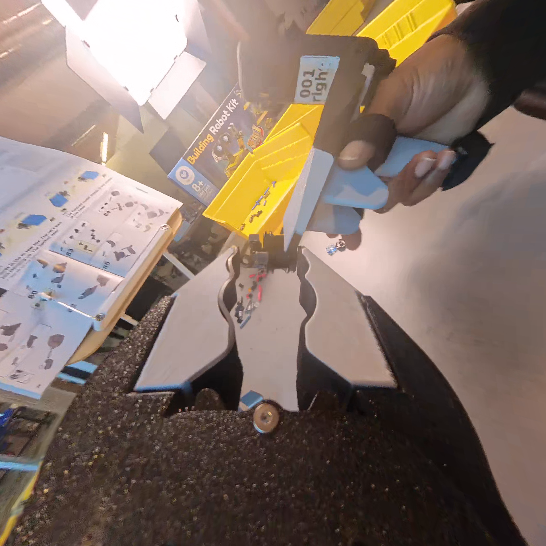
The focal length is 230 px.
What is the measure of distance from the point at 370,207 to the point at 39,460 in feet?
14.98

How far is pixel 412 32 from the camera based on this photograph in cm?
37.5

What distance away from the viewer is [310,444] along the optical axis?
0.05 metres

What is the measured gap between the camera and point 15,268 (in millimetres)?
347

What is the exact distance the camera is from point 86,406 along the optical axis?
0.06m

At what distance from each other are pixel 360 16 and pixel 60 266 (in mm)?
983

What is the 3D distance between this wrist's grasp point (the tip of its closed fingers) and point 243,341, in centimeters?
22.2

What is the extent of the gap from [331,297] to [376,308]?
1.7 cm

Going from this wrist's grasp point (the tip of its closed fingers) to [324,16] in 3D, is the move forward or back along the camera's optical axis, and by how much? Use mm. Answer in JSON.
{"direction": "forward", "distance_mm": 538}

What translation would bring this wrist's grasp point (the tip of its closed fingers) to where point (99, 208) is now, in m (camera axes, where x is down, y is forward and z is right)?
(-0.105, 0.274, -0.323)

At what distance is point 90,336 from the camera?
0.34 m

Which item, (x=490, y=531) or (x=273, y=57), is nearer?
(x=490, y=531)

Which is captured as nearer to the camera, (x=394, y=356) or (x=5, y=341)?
(x=394, y=356)

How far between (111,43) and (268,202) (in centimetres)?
43.4

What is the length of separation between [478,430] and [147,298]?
240.9 centimetres

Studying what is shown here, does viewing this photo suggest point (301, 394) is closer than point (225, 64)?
Yes

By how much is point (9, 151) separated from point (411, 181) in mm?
721

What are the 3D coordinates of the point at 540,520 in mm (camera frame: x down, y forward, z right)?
(107, 99, 115)

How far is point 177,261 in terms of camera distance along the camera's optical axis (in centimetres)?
48.6

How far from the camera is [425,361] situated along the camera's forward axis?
0.07 meters

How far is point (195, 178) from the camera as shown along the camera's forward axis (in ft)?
2.02

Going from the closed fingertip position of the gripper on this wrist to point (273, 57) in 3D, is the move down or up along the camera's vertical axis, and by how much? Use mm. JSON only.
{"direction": "up", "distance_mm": 152}

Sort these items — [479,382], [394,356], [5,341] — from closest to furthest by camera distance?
[394,356], [479,382], [5,341]

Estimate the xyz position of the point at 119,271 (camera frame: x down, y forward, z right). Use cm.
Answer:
(-0.2, 38.4, -25.8)

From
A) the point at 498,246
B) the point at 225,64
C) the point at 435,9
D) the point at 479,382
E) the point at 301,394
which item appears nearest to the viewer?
the point at 479,382

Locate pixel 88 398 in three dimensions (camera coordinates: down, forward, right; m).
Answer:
(0.032, 0.059, -0.048)

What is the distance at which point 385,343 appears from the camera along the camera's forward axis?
0.07 meters
